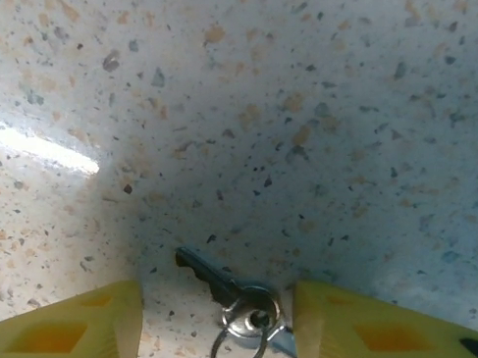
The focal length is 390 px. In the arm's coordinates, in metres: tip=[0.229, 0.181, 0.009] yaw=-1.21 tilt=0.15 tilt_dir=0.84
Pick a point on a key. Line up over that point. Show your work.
Key: at (207, 278)
Where the gripper would land: (216, 299)
Offset right in the image ≈ -0.002 m
Offset up in the image ≈ 0.006 m
Image right, in the arm's axes = (cos(yaw), sin(yaw)) = (cos(-1.21), sin(-1.21)) = (0.353, -0.936)
Image up, in the arm's axes = (-sin(yaw), cos(yaw)) = (0.936, 0.353)
Move = offset right × image right + offset up × image up = -0.002 × (0.353, -0.936) + 0.006 × (0.936, 0.353) = (0.005, 0.004) m
Goal = tip + move = (0.229, 0.181) + (0.005, 0.004) = (0.234, 0.185) m
Length of the move = √(0.005² + 0.004²) = 0.006 m
Already lined up (within 0.02 m)? 0.006 < 0.02, so yes
